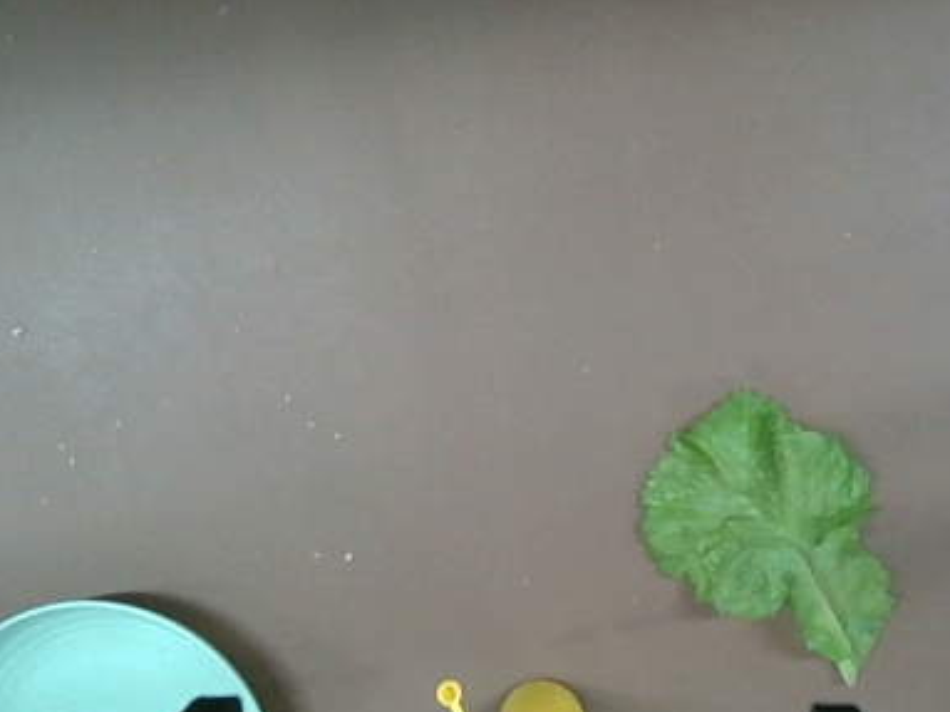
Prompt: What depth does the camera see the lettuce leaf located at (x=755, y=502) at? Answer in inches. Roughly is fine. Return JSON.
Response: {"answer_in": 21}

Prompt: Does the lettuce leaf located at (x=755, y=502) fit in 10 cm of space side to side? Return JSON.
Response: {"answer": false}

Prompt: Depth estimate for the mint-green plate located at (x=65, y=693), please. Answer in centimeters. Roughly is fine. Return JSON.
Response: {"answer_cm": 54}

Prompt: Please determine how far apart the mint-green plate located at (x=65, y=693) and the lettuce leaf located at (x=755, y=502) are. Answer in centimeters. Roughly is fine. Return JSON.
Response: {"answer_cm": 40}

